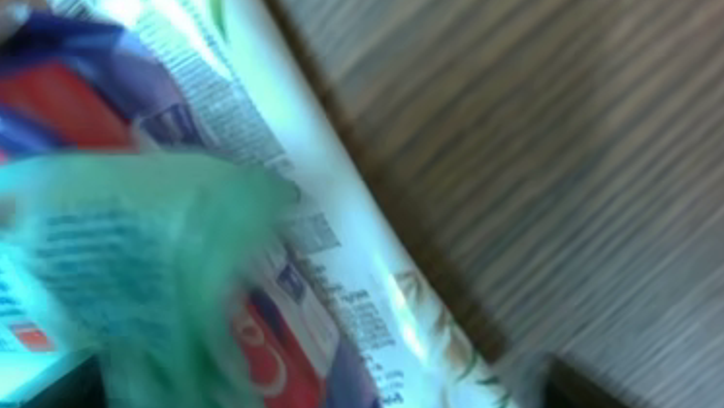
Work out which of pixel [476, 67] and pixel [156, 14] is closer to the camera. I'd say pixel [156, 14].
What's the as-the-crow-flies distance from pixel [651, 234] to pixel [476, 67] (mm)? Best guess: 74 mm.
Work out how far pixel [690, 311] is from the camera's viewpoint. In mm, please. Roughly 205 mm from the viewpoint.
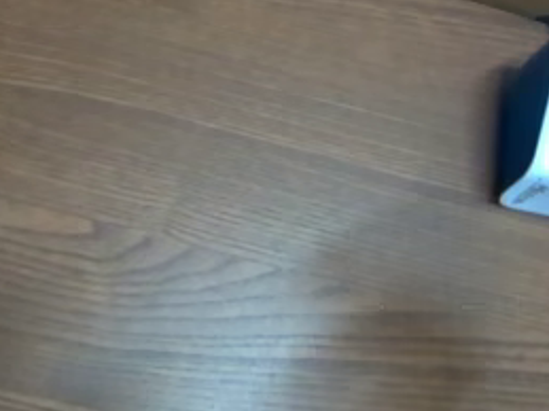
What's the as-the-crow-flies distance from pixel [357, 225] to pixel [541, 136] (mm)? Best guess: 137 mm.
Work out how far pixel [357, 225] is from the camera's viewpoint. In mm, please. Roughly 509 mm from the viewpoint.
